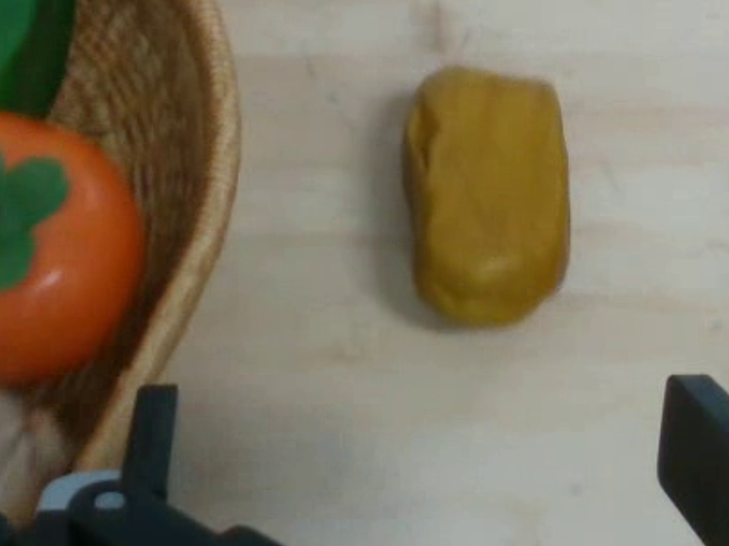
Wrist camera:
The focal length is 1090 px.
Find the true width of the yellow-brown potato at (484, 148). Answer in a sentence. -> From the image, the width of the yellow-brown potato at (484, 148) is estimated at 0.051 m.
Along whichever side is longest, how long is the yellow-brown potato at (484, 148)? Answer in a sentence. -> At its longest, the yellow-brown potato at (484, 148) measures roughly 0.086 m.
